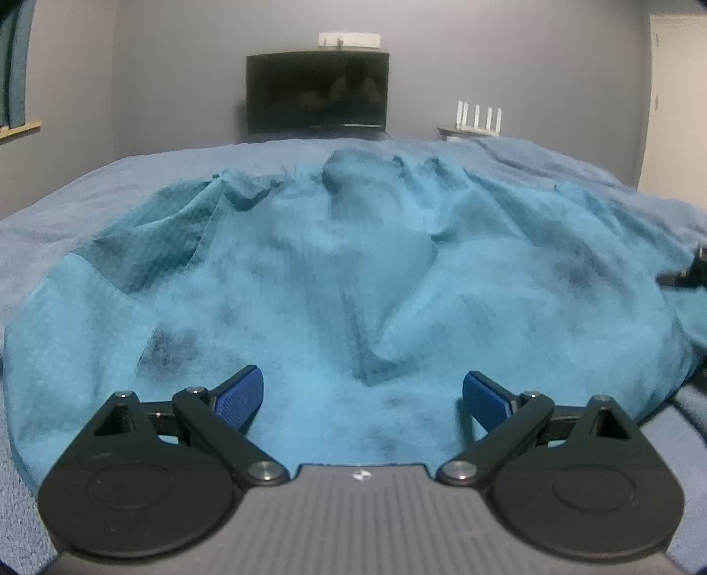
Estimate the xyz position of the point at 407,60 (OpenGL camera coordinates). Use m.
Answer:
(0.367, 1.609, -1.795)

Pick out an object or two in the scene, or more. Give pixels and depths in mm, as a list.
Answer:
- white router (477, 129): 1999 mm
- shirt (354, 288): 211 mm
- dark TV (318, 93): 1818 mm
- blanket (111, 190): 506 mm

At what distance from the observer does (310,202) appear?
27.1cm

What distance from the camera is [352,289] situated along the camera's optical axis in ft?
0.691

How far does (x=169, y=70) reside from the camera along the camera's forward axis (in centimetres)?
177.4

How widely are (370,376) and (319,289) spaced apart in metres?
0.071

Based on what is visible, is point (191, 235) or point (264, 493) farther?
point (191, 235)

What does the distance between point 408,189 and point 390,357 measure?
0.563 feet

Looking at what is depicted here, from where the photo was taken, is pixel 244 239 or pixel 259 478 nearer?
pixel 259 478

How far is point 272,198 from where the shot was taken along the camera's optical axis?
27.8 centimetres

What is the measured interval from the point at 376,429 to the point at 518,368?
0.106m

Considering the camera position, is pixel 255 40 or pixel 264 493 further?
pixel 255 40

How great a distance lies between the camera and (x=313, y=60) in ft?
5.588

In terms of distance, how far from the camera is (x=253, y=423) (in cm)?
14.8

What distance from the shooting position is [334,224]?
24.5 cm

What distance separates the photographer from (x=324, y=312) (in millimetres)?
208

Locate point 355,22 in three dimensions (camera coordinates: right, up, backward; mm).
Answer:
(17, 1866, -1657)

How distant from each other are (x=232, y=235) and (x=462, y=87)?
2.314 meters
